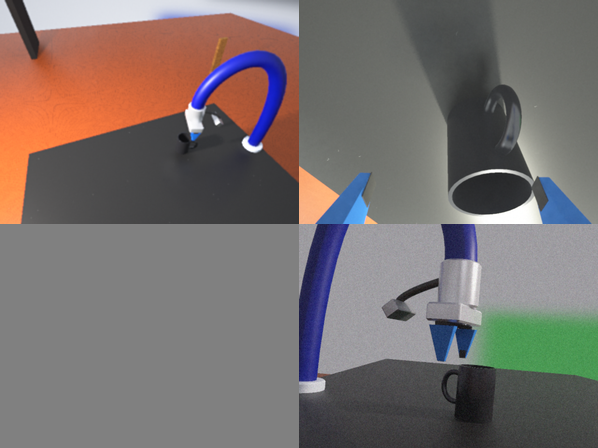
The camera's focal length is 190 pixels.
Q: The point at <493, 11> or the point at <586, 209>, which one's closer? Tell me briefly.
A: Should be the point at <493, 11>.
Q: From where the camera sits, does the point at <468, 136> lie nearer than the point at <412, 106>?
A: yep
Q: Can you tell me whether the point at <490, 215> or the mug at pixel <485, 156> is closer to the camera? Tell me briefly.
A: Looks like the mug at pixel <485, 156>.
Q: Identify the one closer to the camera: the point at <453, 156> or the point at <330, 171>. Answer in a sentence.
A: That would be the point at <453, 156>.
Q: Find the distance between the point at <490, 215> and the mug at pixel <485, 156>. Tell me briefly.
A: Approximately 2.6 inches.
